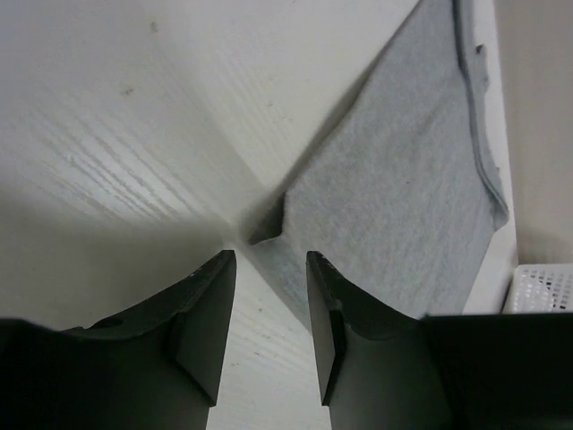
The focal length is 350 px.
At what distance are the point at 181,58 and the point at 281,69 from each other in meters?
0.053

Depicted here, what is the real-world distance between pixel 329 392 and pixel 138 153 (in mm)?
97

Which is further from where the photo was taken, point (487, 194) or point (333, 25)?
point (487, 194)

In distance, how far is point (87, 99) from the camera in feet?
0.353

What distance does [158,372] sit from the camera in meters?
0.061

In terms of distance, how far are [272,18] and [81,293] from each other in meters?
0.136

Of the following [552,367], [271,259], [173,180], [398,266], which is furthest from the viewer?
[398,266]

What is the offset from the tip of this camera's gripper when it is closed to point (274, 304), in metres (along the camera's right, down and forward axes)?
(0.002, 0.028, 0.038)

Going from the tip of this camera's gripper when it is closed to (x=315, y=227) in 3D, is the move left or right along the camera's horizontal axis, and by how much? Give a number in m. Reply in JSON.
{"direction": "right", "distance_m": 0.025}

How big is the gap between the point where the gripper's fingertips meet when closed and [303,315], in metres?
0.074

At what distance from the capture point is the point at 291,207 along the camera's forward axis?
184 mm

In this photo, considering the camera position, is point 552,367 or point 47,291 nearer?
point 552,367

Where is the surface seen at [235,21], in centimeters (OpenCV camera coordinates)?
(-1.8, -8.1, 14.1)

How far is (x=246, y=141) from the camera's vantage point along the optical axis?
0.156m

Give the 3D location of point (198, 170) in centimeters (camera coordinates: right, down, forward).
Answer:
(-3.3, -2.0, 14.0)

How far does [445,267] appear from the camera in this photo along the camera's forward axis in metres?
0.384

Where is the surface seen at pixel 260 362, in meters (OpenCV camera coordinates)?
(-0.010, 0.077, 0.188)

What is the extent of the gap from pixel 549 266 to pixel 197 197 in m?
0.780

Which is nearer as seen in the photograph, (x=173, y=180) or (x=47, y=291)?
(x=47, y=291)

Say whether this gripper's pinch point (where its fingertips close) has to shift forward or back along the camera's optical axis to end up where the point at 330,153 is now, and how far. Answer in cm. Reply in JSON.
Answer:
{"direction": "forward", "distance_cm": 5.1}

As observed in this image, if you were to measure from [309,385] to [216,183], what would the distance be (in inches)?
6.03

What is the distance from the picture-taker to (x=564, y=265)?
660 mm

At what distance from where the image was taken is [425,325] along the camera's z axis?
35mm

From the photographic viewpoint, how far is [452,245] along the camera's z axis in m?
0.390

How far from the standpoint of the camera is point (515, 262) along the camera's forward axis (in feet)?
2.358

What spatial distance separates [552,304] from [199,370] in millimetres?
790

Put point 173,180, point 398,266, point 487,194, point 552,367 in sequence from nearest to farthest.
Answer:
point 552,367 < point 173,180 < point 398,266 < point 487,194
